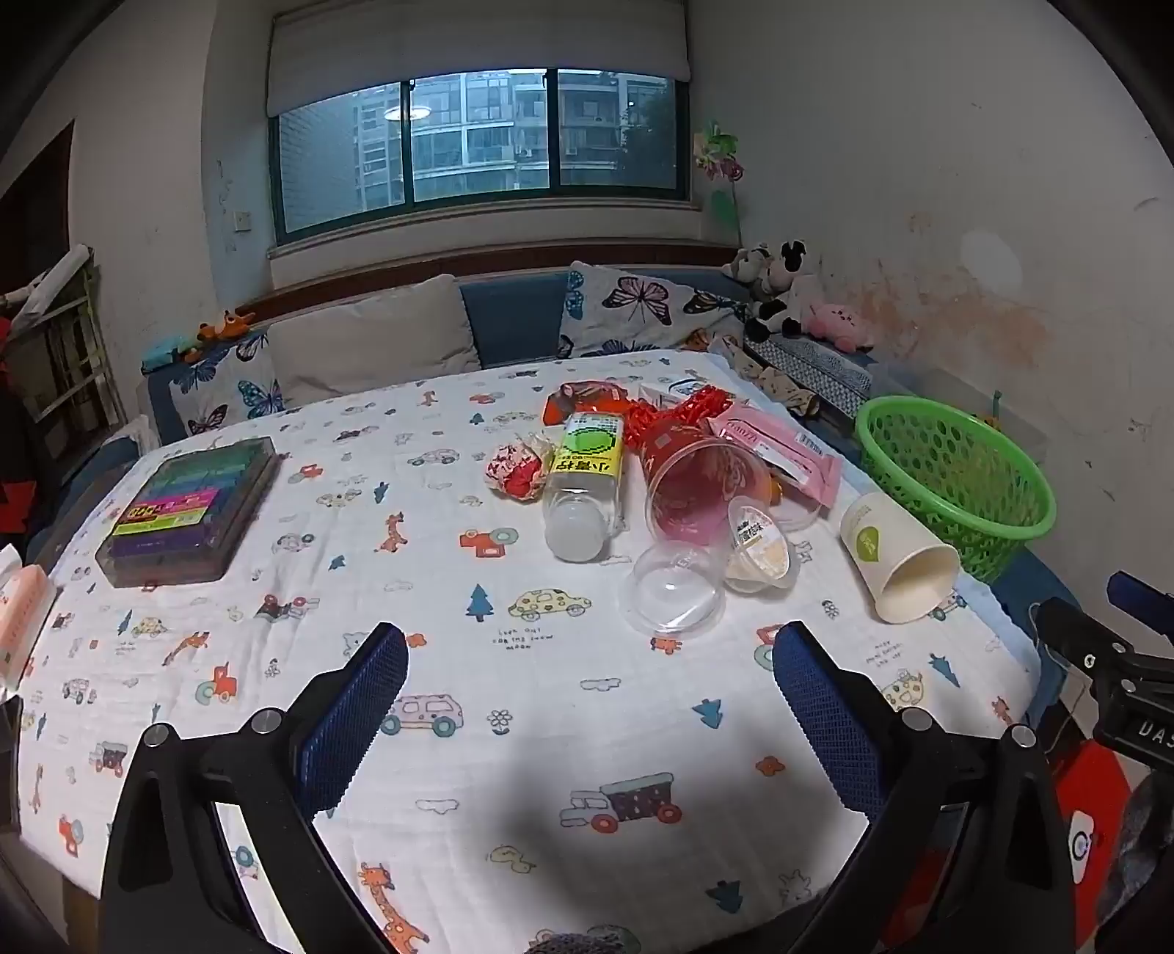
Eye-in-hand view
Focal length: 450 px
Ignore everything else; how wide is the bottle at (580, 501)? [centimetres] 5.6 centimetres
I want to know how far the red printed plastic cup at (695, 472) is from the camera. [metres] 0.377 metres
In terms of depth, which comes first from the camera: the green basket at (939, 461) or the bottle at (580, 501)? The bottle
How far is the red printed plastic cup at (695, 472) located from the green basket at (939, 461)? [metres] 0.405 metres
